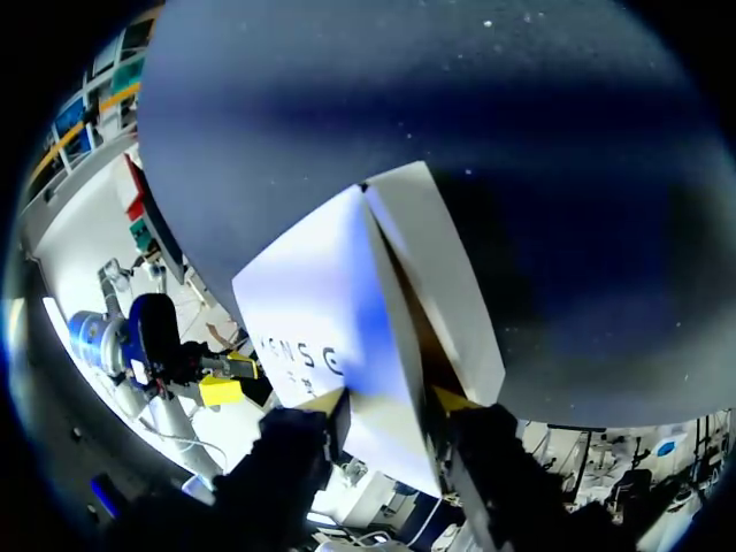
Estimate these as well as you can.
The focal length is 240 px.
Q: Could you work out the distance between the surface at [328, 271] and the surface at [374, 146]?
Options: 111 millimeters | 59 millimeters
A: 59 millimeters
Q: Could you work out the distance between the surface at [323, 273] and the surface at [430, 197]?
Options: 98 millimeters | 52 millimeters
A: 52 millimeters
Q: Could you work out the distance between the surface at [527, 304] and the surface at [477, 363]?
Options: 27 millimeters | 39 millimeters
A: 39 millimeters
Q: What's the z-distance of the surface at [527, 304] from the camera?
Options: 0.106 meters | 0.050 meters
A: 0.106 meters
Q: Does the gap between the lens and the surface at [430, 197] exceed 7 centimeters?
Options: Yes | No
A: Yes
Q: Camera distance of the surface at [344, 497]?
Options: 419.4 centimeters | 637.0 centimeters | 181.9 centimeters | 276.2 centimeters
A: 276.2 centimeters
